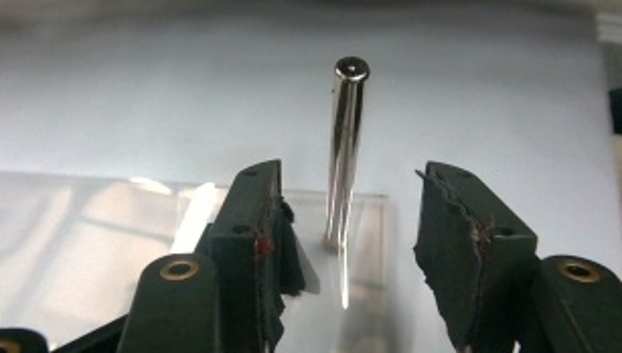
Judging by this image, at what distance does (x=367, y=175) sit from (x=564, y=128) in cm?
7.5

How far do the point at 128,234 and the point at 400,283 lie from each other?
0.287 ft

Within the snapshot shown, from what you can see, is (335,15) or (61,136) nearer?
(61,136)

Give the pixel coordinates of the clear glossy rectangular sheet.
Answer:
(35, 236)

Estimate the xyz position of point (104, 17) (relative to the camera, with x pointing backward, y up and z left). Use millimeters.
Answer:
(-205, 74, 97)

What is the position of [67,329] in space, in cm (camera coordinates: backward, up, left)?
(-12.5, -4.4, 7.0)

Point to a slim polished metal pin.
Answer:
[345,155]

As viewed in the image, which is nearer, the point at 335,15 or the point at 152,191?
the point at 152,191

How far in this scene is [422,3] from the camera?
0.206m

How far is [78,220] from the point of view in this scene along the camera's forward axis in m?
0.144

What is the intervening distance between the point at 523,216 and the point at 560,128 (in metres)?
0.042

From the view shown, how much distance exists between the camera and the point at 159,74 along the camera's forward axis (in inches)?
7.18

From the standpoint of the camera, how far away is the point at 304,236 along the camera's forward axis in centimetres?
14.2

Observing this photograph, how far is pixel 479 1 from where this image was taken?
8.06 inches

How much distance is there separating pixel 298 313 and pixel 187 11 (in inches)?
5.97

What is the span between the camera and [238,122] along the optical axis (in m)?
0.166

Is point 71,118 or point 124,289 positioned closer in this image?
point 124,289

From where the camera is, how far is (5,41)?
19.8cm

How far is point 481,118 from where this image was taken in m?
0.164
